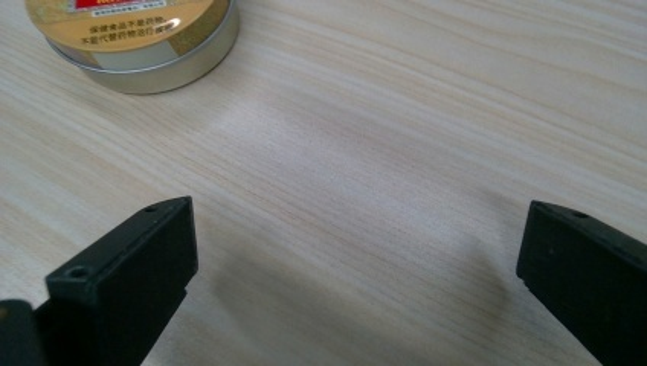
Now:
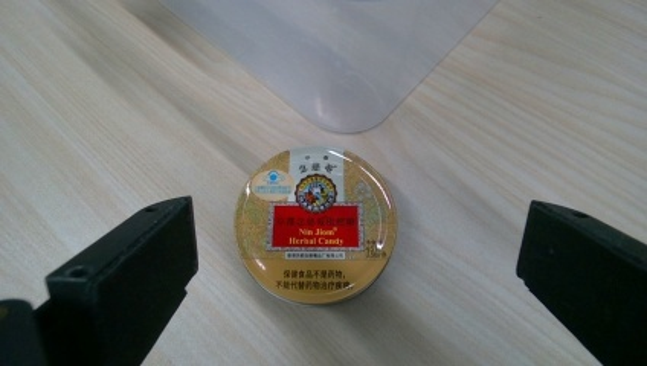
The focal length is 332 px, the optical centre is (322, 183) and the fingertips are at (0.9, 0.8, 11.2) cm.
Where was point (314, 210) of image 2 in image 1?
out of view
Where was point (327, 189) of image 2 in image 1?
out of view
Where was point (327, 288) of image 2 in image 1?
[145, 34]
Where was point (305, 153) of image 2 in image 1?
out of view
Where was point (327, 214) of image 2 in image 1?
out of view
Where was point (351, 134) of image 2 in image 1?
out of view
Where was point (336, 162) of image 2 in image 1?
out of view
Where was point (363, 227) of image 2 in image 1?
out of view
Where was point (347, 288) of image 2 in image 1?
[169, 30]
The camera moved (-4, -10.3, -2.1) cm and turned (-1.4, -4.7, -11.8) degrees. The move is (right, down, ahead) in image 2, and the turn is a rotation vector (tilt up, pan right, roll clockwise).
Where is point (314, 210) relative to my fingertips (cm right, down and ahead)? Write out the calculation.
Match in image 1: out of view, so can't triangulate
Estimated depth ≈ 14.3 cm
Right of the camera = (x - centre x) × depth / focal length = (314 - 322) × 14.3 / 332 = -0.3 cm
Down from the camera = (y - centre y) × depth / focal length = (210 - 183) × 14.3 / 332 = 1.2 cm
Offset = (right, down, depth) - fingertips = (-0.3, 1.2, 14.3) - (0.9, 0.8, 11.2) = (-1.2, 0.4, 3.1) cm
Between the fingers? no
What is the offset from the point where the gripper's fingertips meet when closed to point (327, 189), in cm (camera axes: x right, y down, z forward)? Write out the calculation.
Match in image 1: out of view, so can't triangulate
Estimated depth ≈ 14.6 cm
Right of the camera = (x - centre x) × depth / focal length = (327 - 322) × 14.6 / 332 = 0.2 cm
Down from the camera = (y - centre y) × depth / focal length = (189 - 183) × 14.6 / 332 = 0.3 cm
Offset = (right, down, depth) - fingertips = (0.2, 0.3, 14.6) - (0.9, 0.8, 11.2) = (-0.7, -0.5, 3.4) cm
Between the fingers? no
